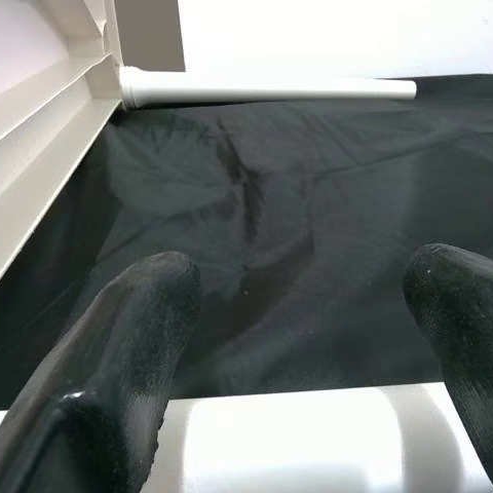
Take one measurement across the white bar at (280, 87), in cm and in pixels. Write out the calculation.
Actual size ≈ 35.3 cm
Edges: (121, 87), (415, 87)
Size in pixels = 415 - 121 = 294 px
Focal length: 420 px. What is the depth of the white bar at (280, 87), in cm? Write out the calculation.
Distance = focal length * actual size / size in pixels = 420 * 35.3 / 294 = 50.4 cm
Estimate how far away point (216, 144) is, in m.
0.399
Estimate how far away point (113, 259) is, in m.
0.233
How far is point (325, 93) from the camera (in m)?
0.504
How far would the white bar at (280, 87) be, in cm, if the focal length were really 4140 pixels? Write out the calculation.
Distance = focal length * actual size / size in pixels = 4140 * 35.3 / 294 = 497.1 cm
